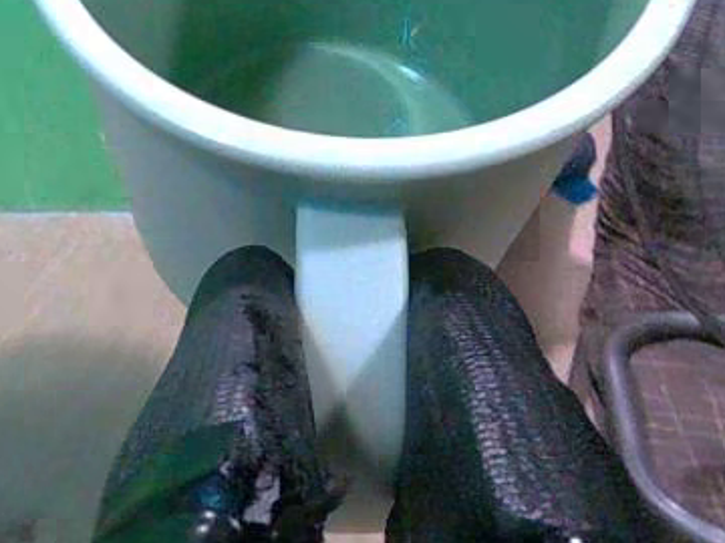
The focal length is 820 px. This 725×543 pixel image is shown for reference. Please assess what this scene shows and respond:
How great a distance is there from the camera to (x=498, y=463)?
0.206ft

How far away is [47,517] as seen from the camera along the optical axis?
0.221 m

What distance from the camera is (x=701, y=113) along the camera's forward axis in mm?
418

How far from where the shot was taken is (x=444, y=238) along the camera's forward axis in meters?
0.093

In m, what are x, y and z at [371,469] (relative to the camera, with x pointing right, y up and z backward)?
(0.001, -0.020, -0.083)

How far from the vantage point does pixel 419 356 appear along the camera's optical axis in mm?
76

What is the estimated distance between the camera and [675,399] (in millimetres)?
606

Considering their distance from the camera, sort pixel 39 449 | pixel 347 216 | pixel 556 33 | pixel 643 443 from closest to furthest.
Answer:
pixel 347 216 → pixel 556 33 → pixel 39 449 → pixel 643 443

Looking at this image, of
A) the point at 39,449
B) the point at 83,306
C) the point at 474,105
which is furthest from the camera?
the point at 83,306

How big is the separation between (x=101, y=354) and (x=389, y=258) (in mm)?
213

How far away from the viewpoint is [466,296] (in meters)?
0.079

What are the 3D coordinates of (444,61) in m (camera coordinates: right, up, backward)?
(0.016, 0.042, -0.161)

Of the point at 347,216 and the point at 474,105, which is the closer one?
the point at 347,216

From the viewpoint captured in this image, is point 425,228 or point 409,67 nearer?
point 425,228

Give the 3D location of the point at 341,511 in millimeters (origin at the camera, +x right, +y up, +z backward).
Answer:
(-3, -25, -87)

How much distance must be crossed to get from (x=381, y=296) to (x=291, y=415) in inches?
0.74

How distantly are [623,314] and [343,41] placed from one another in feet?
1.825

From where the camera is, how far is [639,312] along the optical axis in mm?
674

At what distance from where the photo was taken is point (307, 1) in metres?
0.159

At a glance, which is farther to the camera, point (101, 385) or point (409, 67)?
point (101, 385)

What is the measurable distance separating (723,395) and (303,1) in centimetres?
53.9

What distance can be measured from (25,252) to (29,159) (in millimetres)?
40

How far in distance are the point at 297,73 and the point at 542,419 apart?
4.59 inches
